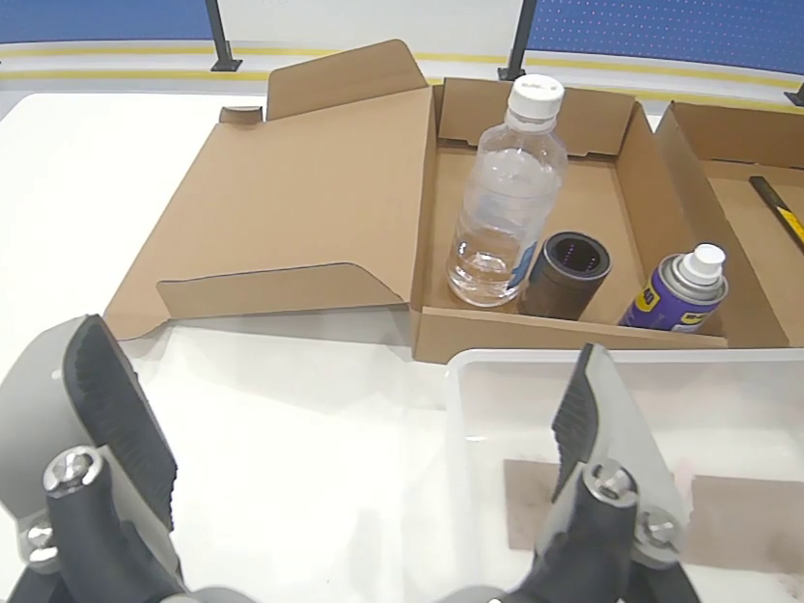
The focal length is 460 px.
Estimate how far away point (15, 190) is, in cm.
52.0
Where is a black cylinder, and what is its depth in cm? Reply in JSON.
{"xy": [572, 264], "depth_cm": 35.8}
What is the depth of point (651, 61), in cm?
216.1
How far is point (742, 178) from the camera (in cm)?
49.6
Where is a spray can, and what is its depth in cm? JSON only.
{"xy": [688, 286], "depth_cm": 28.6}
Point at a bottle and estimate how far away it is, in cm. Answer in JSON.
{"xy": [521, 158], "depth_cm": 29.1}
